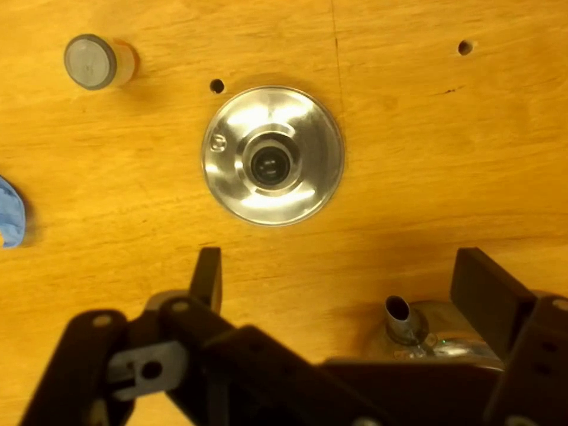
Q1. Which one is more distant from the lens: point column 101, row 328 or point column 106, row 302?
A1. point column 106, row 302

Q2. Camera-to-point column 528, row 272 range in millimetres? Roughly is fine. Don't use digits.
A2. three hundred twenty-seven millimetres

Q3. Give the depth of point column 285, row 328 relative to the camera. (in millimetres) Roughly is fine. Don't use digits.
A3. three hundred thirty-nine millimetres

